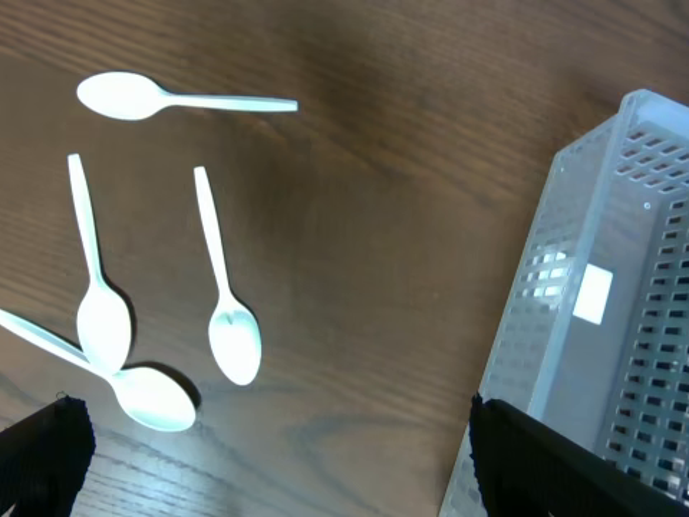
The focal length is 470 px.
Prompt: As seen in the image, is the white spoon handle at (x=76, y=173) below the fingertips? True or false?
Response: false

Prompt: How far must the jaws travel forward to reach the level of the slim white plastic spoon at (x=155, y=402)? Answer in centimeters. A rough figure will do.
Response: 19

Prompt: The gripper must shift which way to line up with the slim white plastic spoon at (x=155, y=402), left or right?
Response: left

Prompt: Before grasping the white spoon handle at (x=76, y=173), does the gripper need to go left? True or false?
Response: true

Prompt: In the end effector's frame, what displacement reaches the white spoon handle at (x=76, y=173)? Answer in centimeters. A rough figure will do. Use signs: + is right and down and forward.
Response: (-15, 3, 28)

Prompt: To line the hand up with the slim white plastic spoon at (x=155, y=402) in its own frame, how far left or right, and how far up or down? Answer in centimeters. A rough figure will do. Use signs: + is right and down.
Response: (-9, 17)

